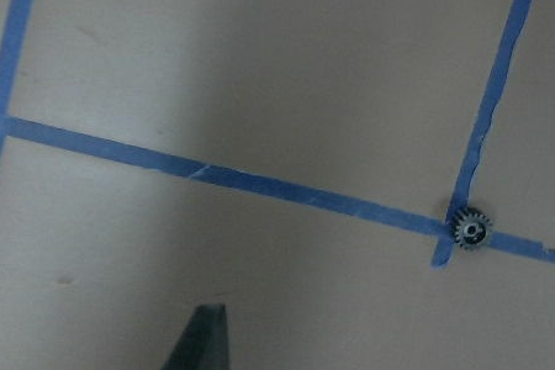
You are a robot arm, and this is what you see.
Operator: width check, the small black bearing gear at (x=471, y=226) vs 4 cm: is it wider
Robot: No
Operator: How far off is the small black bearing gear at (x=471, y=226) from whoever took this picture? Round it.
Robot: 12 in from the camera.
